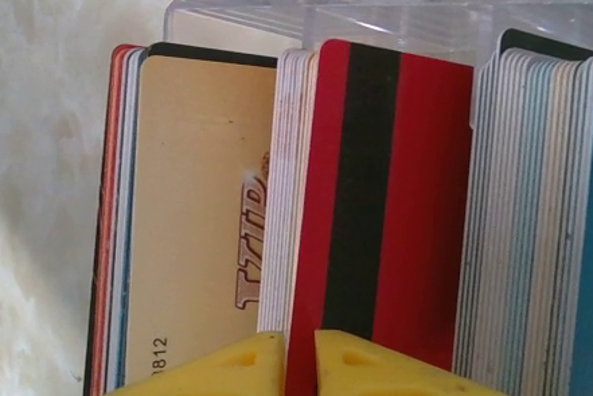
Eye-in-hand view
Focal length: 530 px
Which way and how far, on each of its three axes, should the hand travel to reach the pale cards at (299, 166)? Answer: 0.0 cm left, then 3.1 cm up, then 1.3 cm forward
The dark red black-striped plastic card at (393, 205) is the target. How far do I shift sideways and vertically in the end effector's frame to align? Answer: 1.6 cm right, then 2.3 cm up
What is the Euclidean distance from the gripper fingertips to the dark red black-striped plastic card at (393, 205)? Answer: 3.1 cm
